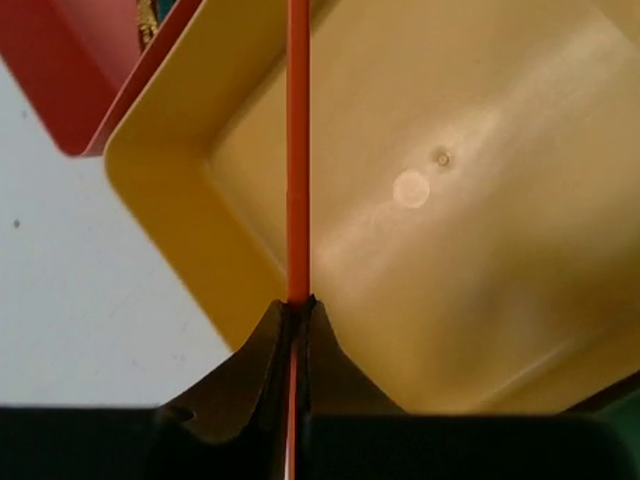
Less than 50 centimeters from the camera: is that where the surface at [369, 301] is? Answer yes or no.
Yes.

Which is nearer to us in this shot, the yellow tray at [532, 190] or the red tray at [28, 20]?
The yellow tray.

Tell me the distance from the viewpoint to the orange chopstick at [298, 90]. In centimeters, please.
Approximately 12.3 centimeters.

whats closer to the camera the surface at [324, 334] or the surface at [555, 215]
The surface at [324, 334].

